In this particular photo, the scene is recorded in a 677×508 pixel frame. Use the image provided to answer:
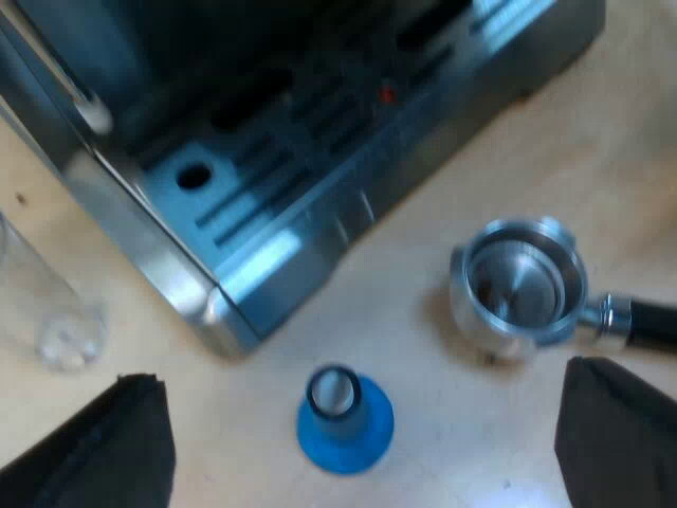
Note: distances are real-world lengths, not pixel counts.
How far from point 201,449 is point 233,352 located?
5.4 centimetres

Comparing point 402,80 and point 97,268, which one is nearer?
point 402,80

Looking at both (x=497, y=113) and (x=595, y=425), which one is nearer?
(x=595, y=425)

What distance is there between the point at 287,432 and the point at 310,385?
0.237 feet

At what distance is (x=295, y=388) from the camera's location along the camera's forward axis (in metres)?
0.351

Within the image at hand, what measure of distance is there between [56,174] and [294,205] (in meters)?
0.141

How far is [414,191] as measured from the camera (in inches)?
15.61

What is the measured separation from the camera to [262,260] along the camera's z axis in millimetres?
324

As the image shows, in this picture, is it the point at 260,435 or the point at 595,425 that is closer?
the point at 595,425

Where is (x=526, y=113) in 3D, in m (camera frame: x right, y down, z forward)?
(0.115, -0.100, 0.414)

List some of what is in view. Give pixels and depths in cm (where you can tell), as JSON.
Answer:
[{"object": "metal holder", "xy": [518, 286], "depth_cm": 31.8}, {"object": "measuring glass", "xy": [47, 311]}, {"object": "blue tamper", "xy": [344, 418], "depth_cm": 27.4}]

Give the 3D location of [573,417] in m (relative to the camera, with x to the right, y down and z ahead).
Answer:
(0.040, 0.026, 0.113)

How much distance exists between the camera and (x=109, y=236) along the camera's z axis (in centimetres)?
34.0

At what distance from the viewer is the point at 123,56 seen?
13.22 inches

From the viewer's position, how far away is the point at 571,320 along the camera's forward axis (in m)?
0.290

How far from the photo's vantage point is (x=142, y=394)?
105 mm

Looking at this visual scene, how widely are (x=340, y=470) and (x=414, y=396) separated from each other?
0.055m

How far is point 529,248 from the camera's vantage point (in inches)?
12.50
